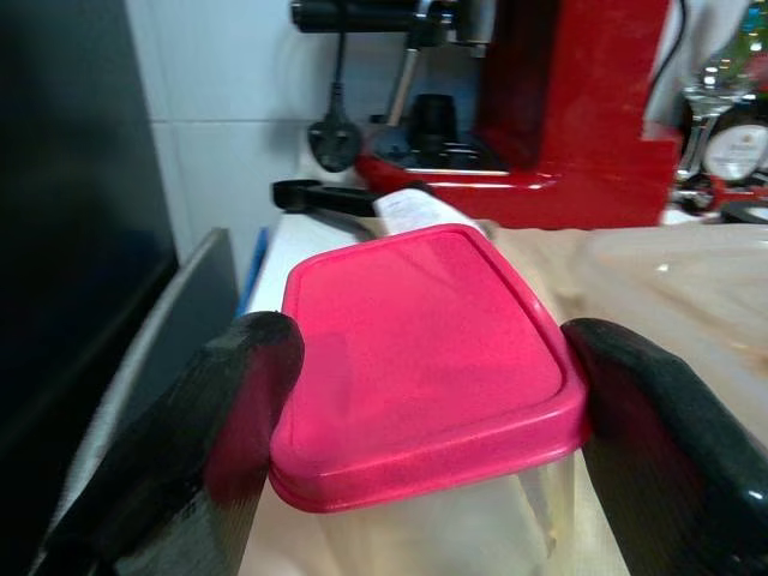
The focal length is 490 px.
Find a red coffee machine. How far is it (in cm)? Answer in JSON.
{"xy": [556, 155], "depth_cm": 36.1}
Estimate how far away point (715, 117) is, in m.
0.448
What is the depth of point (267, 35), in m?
0.471
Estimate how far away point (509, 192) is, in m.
0.365
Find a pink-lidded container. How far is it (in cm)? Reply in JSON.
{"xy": [430, 431], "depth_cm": 8.7}
